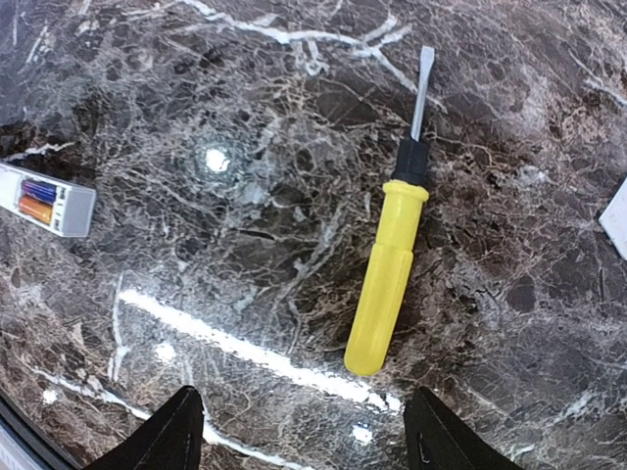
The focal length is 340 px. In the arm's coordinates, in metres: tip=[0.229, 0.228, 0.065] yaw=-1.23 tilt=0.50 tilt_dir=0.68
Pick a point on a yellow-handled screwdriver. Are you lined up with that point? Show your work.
Yellow-handled screwdriver: at (387, 274)
Spot straight below the gripper: (327, 352)
Error right in the picture ~ 0.025 m
Error up in the picture ~ 0.038 m
Picture right, in the arm's axes = (cos(yaw), sin(yaw)) = (cos(-1.23), sin(-1.23)) = (0.334, -0.942)
Picture up, in the arm's axes = (-sin(yaw), cos(yaw)) = (0.942, 0.334)
Move = error right * picture right + error up * picture up = 0.025 * (0.334, -0.942) + 0.038 * (0.942, 0.334) = (0.044, -0.011) m
New position = tip + move = (0.229, 0.228) + (0.044, -0.011) = (0.273, 0.217) m
Length of the move = sqrt(0.044**2 + (-0.011)**2) = 0.045 m
Lined up (within 0.02 m)? 0.045 >= 0.02, so no
